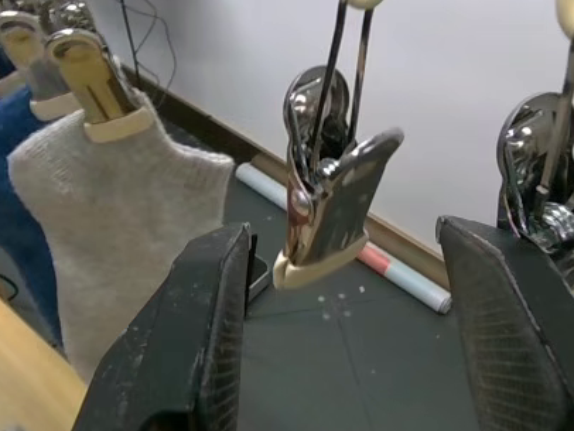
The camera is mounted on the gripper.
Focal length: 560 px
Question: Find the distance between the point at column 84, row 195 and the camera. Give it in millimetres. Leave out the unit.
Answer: 207

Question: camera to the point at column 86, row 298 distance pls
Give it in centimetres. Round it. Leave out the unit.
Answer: 24

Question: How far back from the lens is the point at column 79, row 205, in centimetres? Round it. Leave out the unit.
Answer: 21

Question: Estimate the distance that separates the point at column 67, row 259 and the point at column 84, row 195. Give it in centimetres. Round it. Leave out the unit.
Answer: 3

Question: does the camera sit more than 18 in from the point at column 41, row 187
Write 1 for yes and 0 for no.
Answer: 0

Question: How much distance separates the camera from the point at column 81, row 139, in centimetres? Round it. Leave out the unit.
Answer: 19

